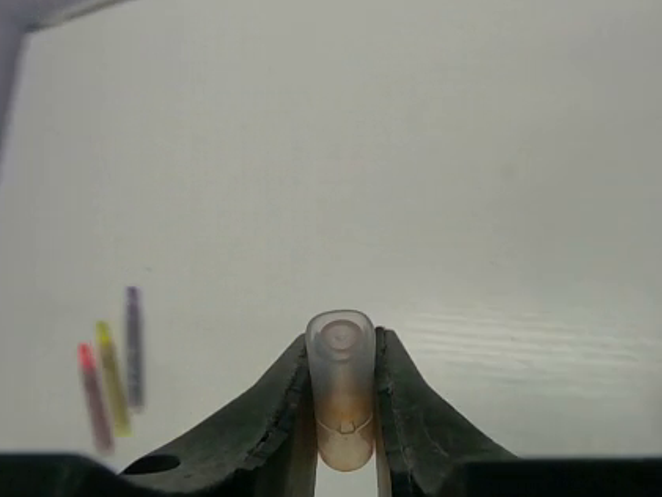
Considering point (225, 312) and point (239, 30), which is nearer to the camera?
point (225, 312)

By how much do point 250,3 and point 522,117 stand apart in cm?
29.6

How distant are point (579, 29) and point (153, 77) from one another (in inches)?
16.58

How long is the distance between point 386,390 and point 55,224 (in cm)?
65.9

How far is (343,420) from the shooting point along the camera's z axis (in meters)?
0.110

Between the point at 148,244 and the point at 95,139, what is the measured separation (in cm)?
17.6

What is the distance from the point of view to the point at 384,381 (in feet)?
0.354

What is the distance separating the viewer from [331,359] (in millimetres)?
108

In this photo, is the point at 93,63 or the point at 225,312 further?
the point at 93,63

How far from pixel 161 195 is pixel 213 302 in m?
0.133

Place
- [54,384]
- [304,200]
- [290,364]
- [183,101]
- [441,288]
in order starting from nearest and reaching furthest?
[290,364], [441,288], [304,200], [183,101], [54,384]

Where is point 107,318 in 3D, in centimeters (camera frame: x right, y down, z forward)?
(-20.4, 6.5, 58.1)

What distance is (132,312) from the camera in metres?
0.557

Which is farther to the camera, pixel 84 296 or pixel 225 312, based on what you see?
pixel 84 296

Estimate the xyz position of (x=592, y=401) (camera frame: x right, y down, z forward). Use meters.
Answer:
(0.127, 0.075, 0.293)

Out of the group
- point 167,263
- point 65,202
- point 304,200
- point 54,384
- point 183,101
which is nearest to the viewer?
point 304,200

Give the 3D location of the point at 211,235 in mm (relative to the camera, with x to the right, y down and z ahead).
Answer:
(-96, -10, 510)

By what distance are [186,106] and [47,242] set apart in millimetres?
241

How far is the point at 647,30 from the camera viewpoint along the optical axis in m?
0.315

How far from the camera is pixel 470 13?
39.1 centimetres

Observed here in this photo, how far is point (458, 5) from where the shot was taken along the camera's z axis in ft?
1.309

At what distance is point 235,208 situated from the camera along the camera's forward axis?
49.8 cm

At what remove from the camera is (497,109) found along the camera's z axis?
36.3cm
